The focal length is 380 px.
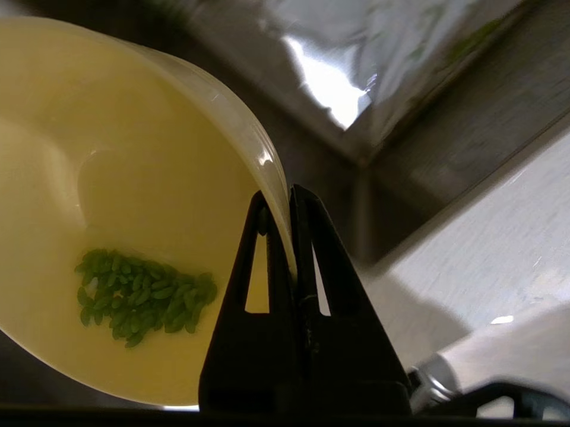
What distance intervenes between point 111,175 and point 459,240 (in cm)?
26.4

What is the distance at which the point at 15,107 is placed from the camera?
0.139m

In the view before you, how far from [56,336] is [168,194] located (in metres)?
0.082

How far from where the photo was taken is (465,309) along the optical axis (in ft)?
1.111

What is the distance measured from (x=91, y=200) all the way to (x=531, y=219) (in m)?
0.296

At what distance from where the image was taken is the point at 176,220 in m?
0.171

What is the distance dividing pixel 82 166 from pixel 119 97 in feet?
0.137

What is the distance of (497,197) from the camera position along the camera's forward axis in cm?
29.3

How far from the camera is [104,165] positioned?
0.165 meters

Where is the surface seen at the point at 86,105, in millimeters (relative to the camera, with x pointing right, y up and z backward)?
(-81, 44, -148)

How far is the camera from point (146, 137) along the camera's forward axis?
0.157 m

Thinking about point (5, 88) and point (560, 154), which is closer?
point (5, 88)

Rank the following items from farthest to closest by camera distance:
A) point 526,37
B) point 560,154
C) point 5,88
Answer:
1. point 526,37
2. point 560,154
3. point 5,88

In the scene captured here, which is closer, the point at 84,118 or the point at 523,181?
the point at 84,118

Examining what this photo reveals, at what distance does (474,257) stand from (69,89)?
0.998 feet

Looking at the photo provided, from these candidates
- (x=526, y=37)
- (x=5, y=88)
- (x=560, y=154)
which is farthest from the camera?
(x=526, y=37)

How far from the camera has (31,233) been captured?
0.539 ft

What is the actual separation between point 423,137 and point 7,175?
423 mm

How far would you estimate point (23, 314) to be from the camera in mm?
158

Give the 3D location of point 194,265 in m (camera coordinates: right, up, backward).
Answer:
(-0.043, -0.025, -0.178)

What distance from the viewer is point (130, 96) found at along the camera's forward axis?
145mm

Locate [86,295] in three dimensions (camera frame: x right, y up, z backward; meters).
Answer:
(-0.094, -0.039, -0.173)

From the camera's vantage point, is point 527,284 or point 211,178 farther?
point 527,284
